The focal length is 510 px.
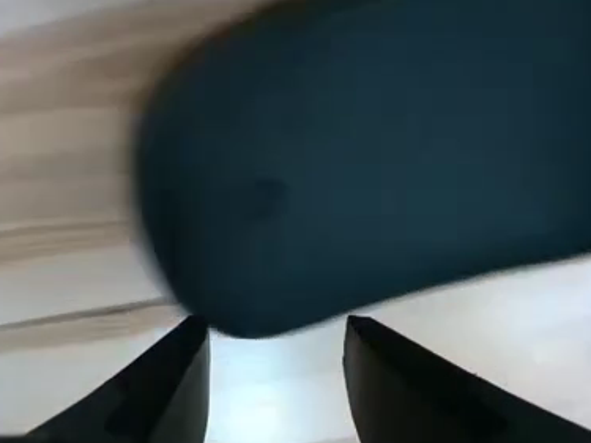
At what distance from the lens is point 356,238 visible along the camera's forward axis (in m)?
0.15

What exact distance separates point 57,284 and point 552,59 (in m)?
0.16

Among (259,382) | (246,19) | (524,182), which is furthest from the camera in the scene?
(259,382)

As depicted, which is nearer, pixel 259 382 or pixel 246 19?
pixel 246 19

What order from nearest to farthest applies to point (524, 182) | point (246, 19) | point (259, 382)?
point (246, 19), point (524, 182), point (259, 382)

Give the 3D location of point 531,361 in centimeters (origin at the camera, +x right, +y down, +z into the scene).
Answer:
(9.6, 5.8, 21.9)

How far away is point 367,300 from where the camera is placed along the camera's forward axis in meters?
0.17

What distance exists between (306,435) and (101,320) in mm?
104

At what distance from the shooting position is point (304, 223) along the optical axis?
0.15 meters

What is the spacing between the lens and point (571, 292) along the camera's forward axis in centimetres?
20.3

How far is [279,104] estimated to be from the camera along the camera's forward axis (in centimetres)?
13.4

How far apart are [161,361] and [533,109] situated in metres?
0.12

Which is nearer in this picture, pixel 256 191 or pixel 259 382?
pixel 256 191

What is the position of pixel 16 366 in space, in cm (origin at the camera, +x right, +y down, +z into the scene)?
(-9.8, 5.1, 16.6)

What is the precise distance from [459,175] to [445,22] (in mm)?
42

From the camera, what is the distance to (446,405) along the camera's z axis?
0.07 meters

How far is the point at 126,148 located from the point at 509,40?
4.10 inches

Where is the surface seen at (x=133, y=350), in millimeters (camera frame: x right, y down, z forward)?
(-58, 46, 173)

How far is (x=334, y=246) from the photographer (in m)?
0.15

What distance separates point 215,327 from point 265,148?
0.06m

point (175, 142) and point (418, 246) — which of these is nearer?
point (175, 142)

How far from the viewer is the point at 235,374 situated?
0.620 feet

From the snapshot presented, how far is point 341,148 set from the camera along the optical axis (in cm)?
14.2
